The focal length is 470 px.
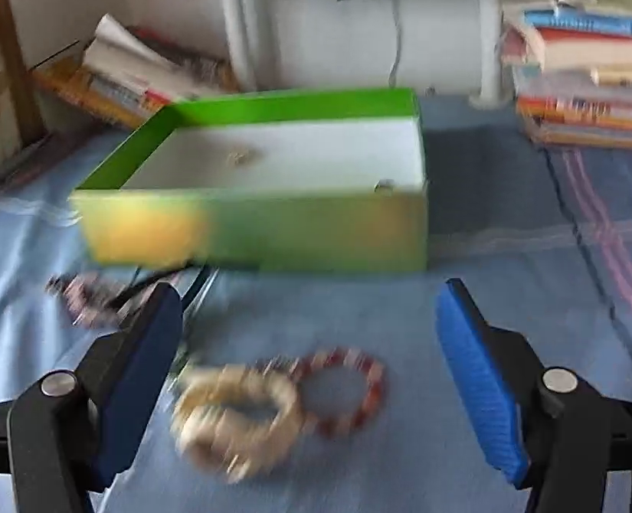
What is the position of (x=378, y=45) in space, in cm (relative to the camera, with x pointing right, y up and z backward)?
(9.3, 30.4, -63.3)

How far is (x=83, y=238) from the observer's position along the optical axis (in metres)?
0.419

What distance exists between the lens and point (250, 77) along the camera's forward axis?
638 millimetres

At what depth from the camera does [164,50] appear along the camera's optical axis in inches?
25.97

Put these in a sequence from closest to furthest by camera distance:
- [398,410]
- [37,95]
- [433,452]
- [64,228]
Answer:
[433,452], [398,410], [64,228], [37,95]

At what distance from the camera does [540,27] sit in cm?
37.3

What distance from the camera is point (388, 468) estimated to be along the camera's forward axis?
0.225m

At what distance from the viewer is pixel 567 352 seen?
0.260 metres

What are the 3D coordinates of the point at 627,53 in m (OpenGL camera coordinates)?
(0.299, 0.176, -0.345)

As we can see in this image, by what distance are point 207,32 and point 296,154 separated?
0.327 m

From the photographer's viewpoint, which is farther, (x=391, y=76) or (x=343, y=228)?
(x=391, y=76)

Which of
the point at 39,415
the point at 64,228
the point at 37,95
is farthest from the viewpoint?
the point at 37,95

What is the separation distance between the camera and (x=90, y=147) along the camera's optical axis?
0.602m

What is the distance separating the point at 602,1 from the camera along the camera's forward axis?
1.117ft

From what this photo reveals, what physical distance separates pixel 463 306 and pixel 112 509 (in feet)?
0.712

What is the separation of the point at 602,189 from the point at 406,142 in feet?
0.676

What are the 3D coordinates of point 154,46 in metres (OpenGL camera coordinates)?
(-0.259, 0.324, -0.661)

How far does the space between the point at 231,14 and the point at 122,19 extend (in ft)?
0.777

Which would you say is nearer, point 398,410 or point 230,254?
point 398,410

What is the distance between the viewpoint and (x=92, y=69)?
52.7 centimetres

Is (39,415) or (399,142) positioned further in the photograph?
(399,142)

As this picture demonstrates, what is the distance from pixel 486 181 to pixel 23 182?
0.562 m

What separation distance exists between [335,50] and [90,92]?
36.9cm
